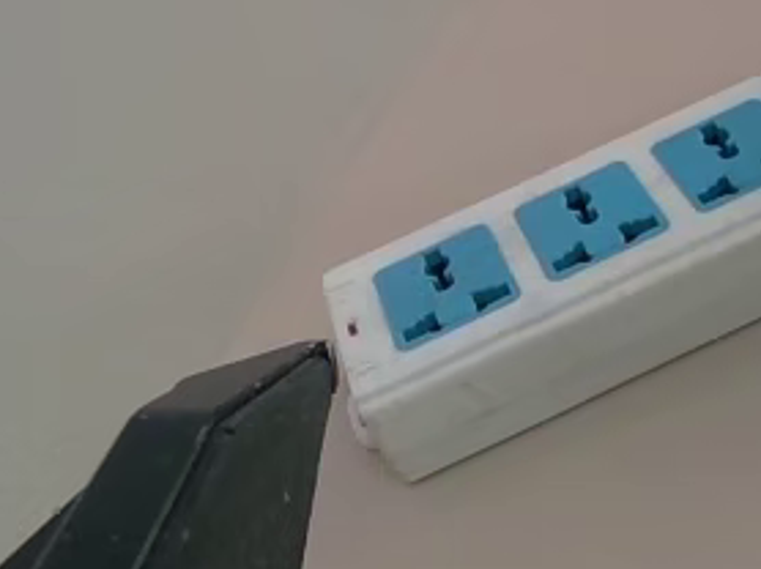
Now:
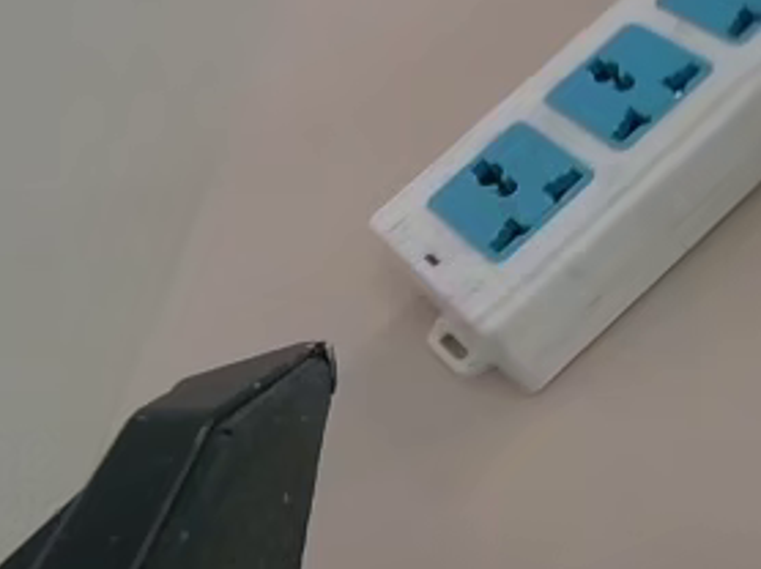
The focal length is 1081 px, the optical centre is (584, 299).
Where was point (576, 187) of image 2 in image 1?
moved
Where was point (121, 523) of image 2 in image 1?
on the gripper
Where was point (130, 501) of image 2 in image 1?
on the gripper
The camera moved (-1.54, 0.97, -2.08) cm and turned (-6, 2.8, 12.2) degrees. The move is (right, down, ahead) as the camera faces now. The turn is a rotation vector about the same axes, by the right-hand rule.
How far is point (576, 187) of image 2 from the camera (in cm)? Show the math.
In image 1: it moved, so can't triangulate
Depth ≈ 26.2 cm
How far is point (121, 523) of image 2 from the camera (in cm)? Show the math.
In image 1: it moves with the camera, so can't triangulate
Depth ≈ 6.6 cm
